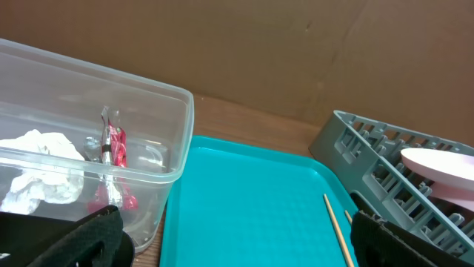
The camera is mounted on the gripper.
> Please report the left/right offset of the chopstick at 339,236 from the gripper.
Right: 14.5 centimeters.
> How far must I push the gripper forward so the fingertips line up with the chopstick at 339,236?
Approx. 17.1 centimeters.
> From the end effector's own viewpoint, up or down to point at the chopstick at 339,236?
Down.
